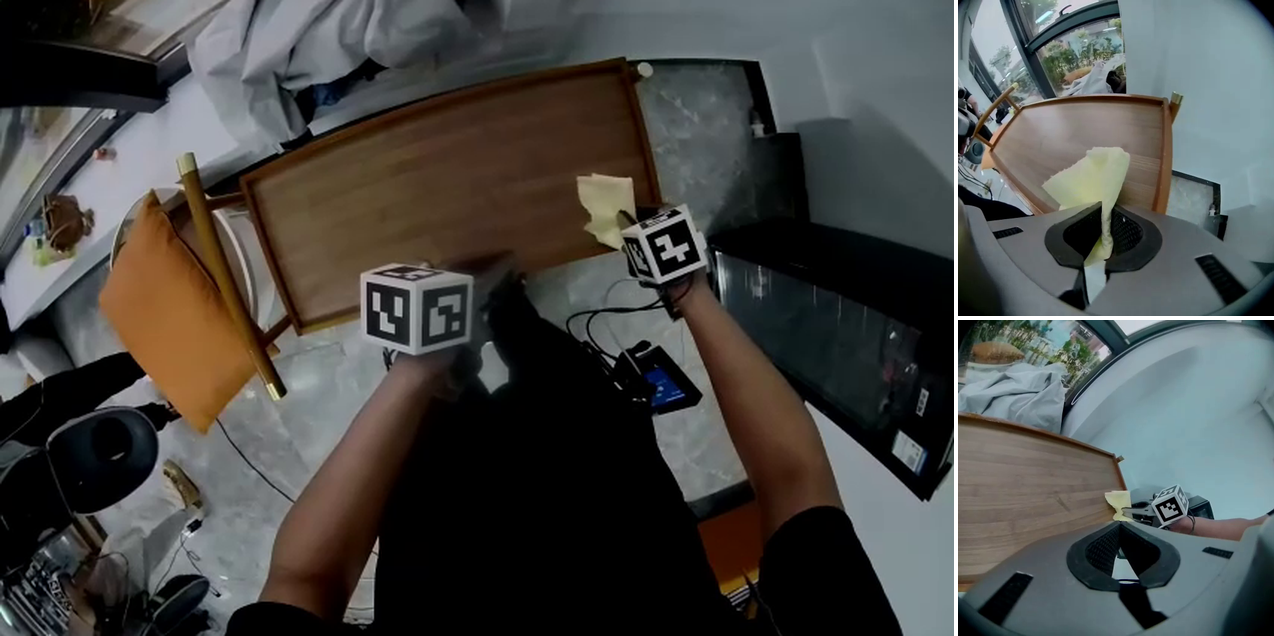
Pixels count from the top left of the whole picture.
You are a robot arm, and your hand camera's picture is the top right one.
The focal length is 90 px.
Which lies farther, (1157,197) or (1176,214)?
(1176,214)

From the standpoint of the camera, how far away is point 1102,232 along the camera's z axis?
0.093 meters

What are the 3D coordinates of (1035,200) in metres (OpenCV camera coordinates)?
(-0.135, 0.075, 0.118)

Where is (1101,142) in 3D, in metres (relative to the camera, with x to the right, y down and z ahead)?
(-0.025, -0.027, 0.159)

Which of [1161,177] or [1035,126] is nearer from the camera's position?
[1161,177]

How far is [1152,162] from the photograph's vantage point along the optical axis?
0.426ft

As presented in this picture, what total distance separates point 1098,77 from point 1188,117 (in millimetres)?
441

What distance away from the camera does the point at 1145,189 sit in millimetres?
116

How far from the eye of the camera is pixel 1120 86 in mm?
459

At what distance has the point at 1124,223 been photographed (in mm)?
77

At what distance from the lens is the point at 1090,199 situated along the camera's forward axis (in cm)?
11.1

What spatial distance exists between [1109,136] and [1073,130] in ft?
0.279

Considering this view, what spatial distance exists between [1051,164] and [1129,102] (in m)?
0.216

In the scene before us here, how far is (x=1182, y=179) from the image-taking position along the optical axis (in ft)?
2.502

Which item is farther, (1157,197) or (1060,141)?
(1060,141)

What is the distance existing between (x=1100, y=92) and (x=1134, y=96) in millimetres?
242

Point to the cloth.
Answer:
(1089, 176)

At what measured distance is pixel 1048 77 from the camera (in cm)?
62.4
